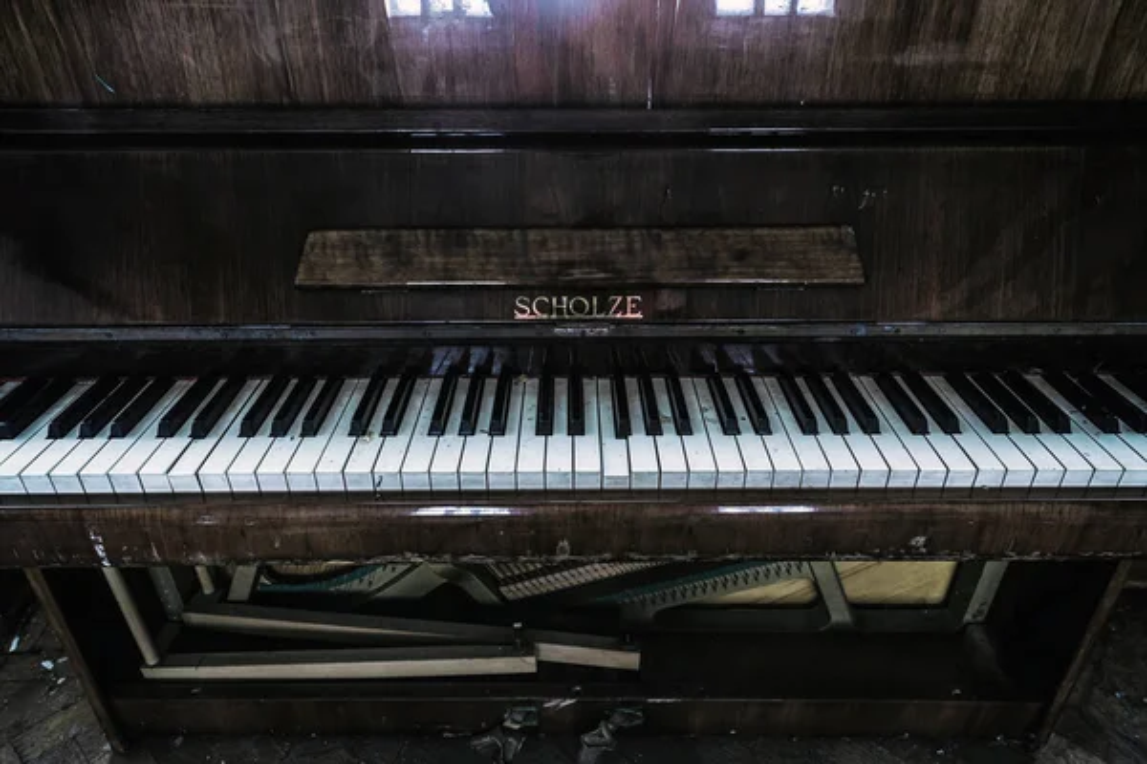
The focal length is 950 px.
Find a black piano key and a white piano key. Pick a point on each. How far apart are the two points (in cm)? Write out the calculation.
Black piano key: at (81, 407), depth ≈ 85.2 cm
White piano key: at (255, 449), depth ≈ 81.1 cm
Difference in the image plane ≈ 17.4 cm
Depth difference = 85.2 - 81.1 = 4.1 cm
Total distance = sqrt(difference in the image plane^2 + depth difference^2) = sqrt(17.4^2 + 4.1^2) = 17.9 cm
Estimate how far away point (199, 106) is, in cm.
85.7
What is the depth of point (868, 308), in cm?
87.1
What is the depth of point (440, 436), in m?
0.826
